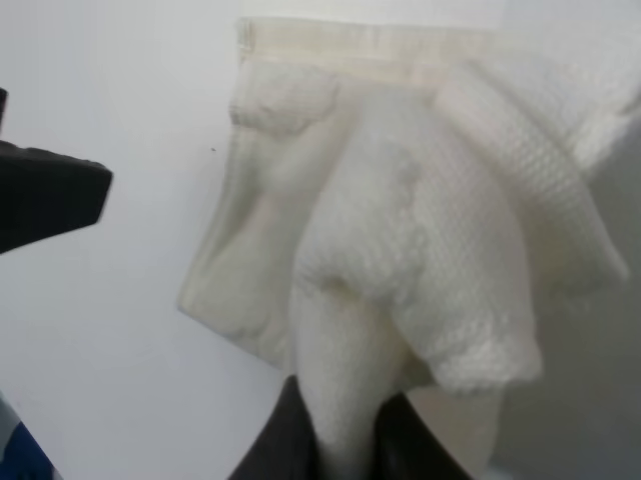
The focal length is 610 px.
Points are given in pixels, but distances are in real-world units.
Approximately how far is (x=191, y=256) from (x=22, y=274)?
6.50 inches

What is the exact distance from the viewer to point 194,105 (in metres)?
0.271

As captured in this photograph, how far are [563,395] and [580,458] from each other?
0.060ft

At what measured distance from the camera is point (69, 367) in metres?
0.353

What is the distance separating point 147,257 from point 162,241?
0.015 metres

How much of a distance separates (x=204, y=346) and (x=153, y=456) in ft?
0.238

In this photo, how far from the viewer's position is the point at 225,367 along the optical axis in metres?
0.269

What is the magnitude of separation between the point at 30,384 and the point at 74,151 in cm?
15.3

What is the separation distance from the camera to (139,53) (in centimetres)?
29.5

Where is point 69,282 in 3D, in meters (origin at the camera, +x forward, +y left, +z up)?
(0.348, 0.143, -0.023)

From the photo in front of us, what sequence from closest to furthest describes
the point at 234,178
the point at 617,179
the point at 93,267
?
the point at 617,179
the point at 234,178
the point at 93,267

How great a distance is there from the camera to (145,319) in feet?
0.997

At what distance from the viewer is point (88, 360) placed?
1.115ft

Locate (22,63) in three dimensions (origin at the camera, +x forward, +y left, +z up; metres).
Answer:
(0.370, 0.181, 0.108)

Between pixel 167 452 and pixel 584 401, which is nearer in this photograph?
pixel 584 401

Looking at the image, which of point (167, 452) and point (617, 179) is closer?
point (617, 179)

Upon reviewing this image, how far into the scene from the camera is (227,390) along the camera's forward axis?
269 millimetres

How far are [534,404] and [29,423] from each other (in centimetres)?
32.7

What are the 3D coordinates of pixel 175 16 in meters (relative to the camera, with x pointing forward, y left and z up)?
(0.277, 0.066, 0.102)

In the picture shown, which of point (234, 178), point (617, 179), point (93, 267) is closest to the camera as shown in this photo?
point (617, 179)

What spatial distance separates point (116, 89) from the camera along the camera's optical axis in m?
0.308

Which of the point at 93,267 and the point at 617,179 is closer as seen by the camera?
the point at 617,179

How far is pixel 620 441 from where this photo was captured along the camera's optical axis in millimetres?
170
